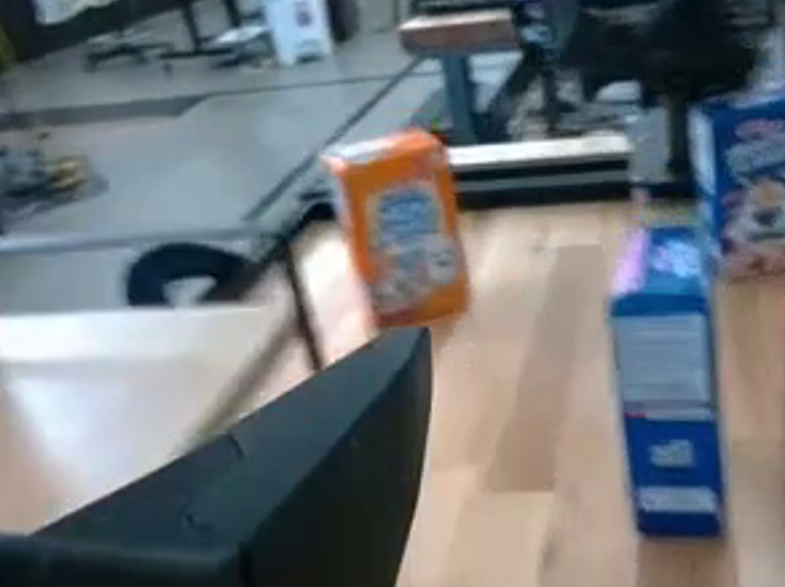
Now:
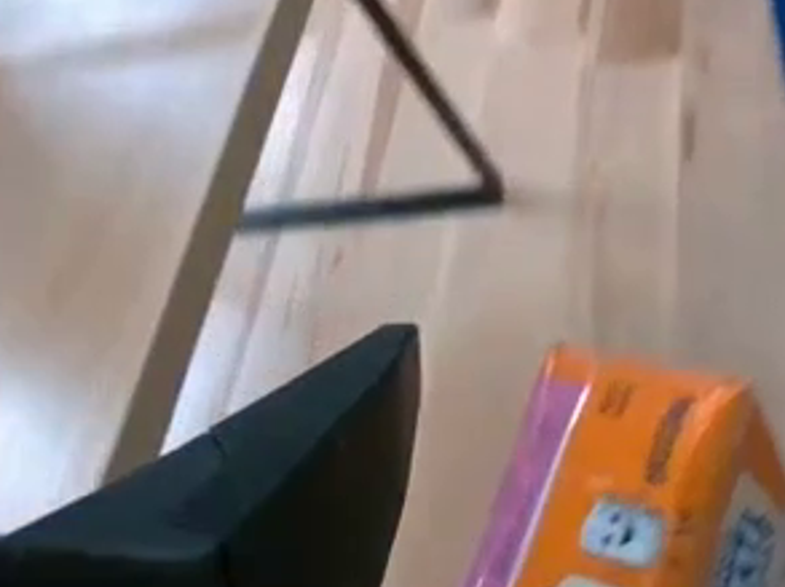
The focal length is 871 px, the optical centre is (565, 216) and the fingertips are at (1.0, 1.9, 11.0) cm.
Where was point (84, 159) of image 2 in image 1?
[56, 441]
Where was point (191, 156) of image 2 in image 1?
[156, 439]
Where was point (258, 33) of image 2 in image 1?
[234, 368]
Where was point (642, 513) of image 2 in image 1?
out of view
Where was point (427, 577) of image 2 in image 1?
out of view
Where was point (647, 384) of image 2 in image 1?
out of view
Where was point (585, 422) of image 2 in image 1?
out of view
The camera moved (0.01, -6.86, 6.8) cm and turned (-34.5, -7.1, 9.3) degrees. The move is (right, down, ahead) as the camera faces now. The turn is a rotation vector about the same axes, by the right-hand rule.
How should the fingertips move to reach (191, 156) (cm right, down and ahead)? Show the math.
In image 1: (156, 439)
Lens distortion: small
With the camera's turn undone = (156, 439) rotated by (34.5, 7.1, -9.3) degrees = (276, -45)
Shift in y = -45 - 156 = -201 px
Pixels from centre = -45 - 216 = -261 px
Depth = (focal length * move down - pixels from centre * move ahead) / shift = (871 * (-6.86) - (-261) * 6.8) / (-201) = (-5975.06 - (-1774.8)) / (-201) = -4200.26 / (-201) = 20.9 cm
Right of the camera = (x - centre x) * depth / focal length = (191 - 565) * 20.9 / 871 = -9.0 cm
Down from the camera = (y - centre y) * depth / focal length = (156 - 216) * 20.9 / 871 = -1.4 cm
From the fingertips = (right, down, depth) - fingertips = (-9.0, -1.4, 20.9) - (1.0, 1.9, 11.0) = (-10.0, -3.3, 9.9) cm
Between the fingers? no
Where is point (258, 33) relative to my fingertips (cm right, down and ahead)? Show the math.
In image 1: (234, 368)
Lens distortion: small
With the camera's turn undone = (234, 368) rotated by (34.5, 7.1, -9.3) degrees = (323, -129)
Shift in y = -129 - 33 = -162 px
Pixels from centre = -129 - 216 = -345 px
Depth = (focal length * move down - pixels from centre * move ahead) / shift = (871 * (-6.86) - (-345) * 6.8) / (-162) = (-5975.06 - (-2346)) / (-162) = -3629.06 / (-162) = 22.4 cm
Right of the camera = (x - centre x) * depth / focal length = (258 - 565) * 22.4 / 871 = -7.9 cm
Down from the camera = (y - centre y) * depth / focal length = (33 - 216) * 22.4 / 871 = -4.7 cm
From the fingertips = (right, down, depth) - fingertips = (-7.9, -4.7, 22.4) - (1.0, 1.9, 11.0) = (-8.9, -6.6, 11.4) cm
Between the fingers? no
